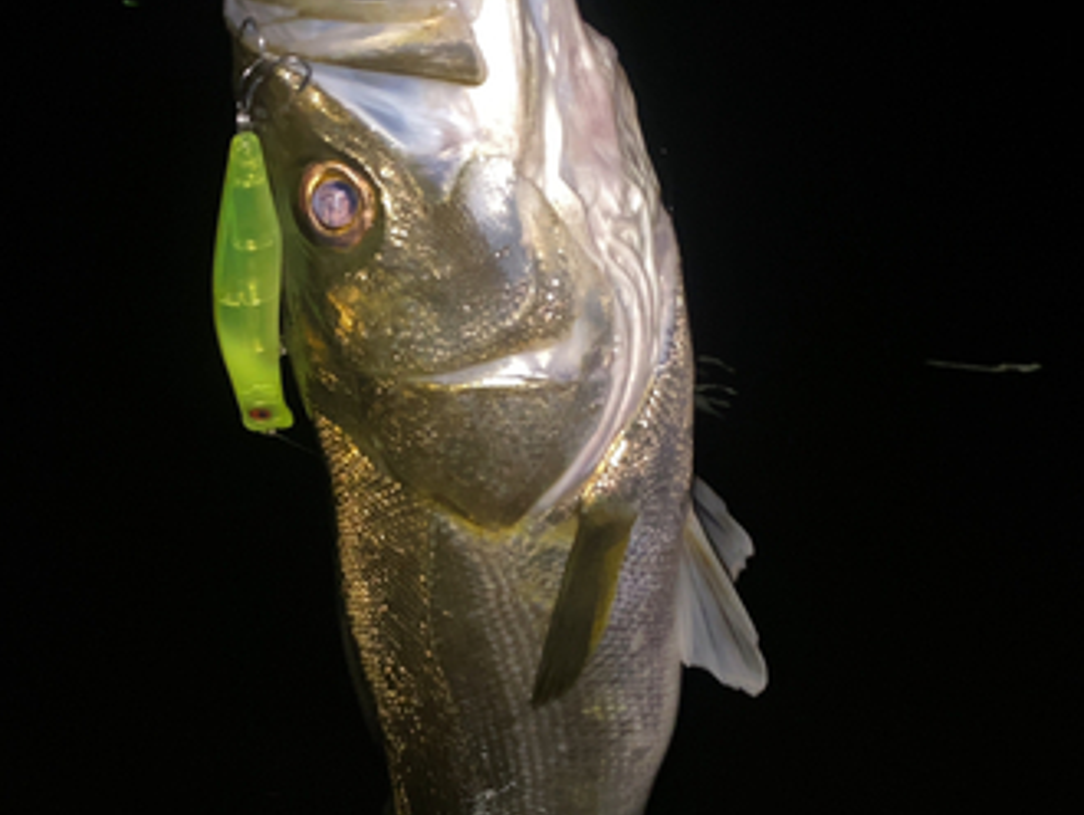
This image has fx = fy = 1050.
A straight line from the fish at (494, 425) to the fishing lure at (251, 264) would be 7.5 centimetres long.
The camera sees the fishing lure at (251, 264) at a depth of 27.1 centimetres.
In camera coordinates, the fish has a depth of 28.8 centimetres.
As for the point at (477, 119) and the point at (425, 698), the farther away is the point at (425, 698).
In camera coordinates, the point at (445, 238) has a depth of 27.1 centimetres.
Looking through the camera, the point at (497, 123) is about 26.0 centimetres away.
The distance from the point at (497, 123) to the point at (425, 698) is 16.9 centimetres.
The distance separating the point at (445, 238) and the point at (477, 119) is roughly 3.0 centimetres.
